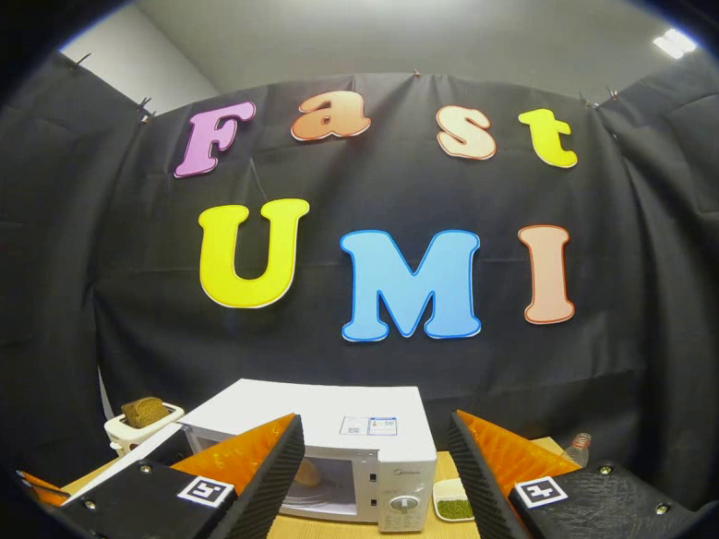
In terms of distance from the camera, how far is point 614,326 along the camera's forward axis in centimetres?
60.3

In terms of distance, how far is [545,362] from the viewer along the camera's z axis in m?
0.619

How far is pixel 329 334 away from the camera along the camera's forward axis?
68.3 cm

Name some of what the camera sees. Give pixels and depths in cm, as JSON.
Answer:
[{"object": "microwave", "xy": [349, 431], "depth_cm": 37.8}, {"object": "bun", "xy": [308, 474], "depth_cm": 43.3}]

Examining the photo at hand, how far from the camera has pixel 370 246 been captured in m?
0.708

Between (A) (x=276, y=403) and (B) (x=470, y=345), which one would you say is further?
(B) (x=470, y=345)

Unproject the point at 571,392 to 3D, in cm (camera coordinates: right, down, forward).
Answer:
(57.8, 36.9, 58.4)

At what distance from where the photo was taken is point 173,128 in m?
0.785

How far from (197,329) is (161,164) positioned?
2.061ft

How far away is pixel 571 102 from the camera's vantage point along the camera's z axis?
0.737m

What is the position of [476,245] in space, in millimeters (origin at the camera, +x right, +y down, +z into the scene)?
(289, -70, 692)

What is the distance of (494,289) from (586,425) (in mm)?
574

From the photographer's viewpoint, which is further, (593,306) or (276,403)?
(593,306)

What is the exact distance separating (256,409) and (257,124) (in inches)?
34.28

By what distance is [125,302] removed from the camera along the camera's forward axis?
0.691 metres

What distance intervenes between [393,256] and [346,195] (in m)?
0.213

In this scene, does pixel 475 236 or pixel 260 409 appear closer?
pixel 260 409

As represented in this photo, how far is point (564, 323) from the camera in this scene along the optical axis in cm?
63.4
